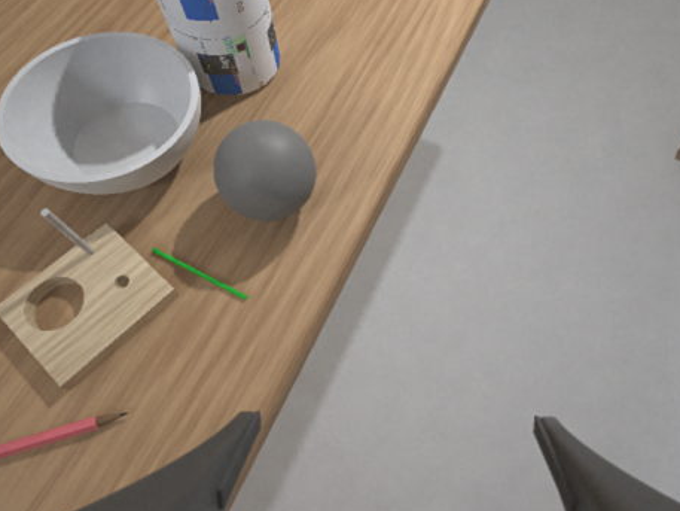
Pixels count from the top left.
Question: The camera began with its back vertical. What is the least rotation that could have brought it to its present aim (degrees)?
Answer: 65

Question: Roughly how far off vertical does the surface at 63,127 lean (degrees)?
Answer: 39

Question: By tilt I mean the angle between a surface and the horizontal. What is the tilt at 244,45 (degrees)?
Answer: 90

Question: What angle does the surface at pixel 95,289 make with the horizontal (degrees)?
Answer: 0

